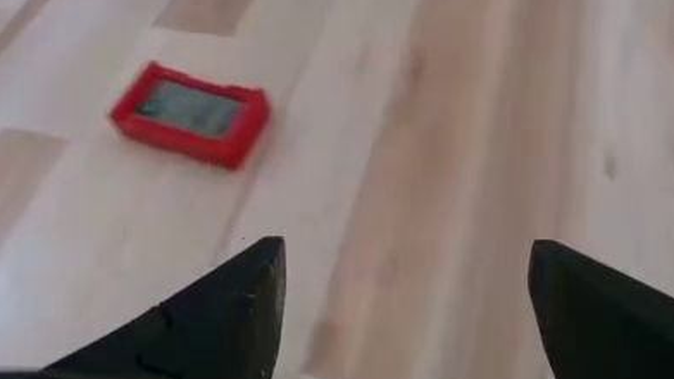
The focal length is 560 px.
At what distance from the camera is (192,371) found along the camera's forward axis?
63 millimetres

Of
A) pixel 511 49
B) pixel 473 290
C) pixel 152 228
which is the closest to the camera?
pixel 473 290

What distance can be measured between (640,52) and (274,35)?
16.9 centimetres

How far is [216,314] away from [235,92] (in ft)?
0.592

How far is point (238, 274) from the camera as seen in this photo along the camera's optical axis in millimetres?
88

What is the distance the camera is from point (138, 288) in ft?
0.709

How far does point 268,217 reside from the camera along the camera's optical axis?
224mm

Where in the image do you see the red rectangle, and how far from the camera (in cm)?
(190, 114), 24.2 cm

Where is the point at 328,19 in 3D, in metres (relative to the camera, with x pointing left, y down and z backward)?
(0.004, -0.085, -0.277)

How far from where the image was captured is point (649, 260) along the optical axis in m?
0.193

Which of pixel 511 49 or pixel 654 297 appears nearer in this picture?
pixel 654 297

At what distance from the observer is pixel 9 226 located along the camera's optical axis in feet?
0.785

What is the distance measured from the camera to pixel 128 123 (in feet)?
0.805

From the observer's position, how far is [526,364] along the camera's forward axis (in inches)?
7.17

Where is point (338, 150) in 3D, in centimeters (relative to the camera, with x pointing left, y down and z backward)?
(-0.1, -1.6, -23.6)

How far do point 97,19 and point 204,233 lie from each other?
0.153 meters

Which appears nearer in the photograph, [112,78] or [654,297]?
[654,297]

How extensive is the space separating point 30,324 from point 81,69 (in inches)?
5.14
